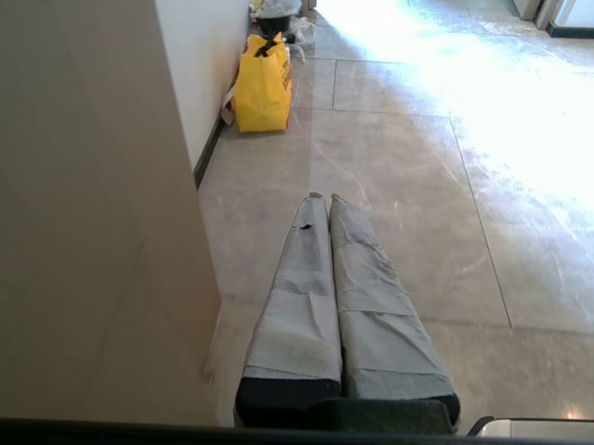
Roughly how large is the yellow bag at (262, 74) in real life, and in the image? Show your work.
Actual span ≈ 30.3 cm
Endpoints: (262, 38), (262, 131)
Apparent span = 131 − 38 = 93 px
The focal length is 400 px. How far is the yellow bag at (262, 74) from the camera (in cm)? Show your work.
Depth = focal length × actual span ÷ apparent span = 400 × 30.3 ÷ 93 = 130.3 cm
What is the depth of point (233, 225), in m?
1.058
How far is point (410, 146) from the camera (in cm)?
130.2
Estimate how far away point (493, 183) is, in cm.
117.6
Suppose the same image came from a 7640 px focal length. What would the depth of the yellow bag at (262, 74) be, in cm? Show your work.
Depth = focal length × actual span ÷ apparent span = 7640 × 30.3 ÷ 93 = 2489.2 cm
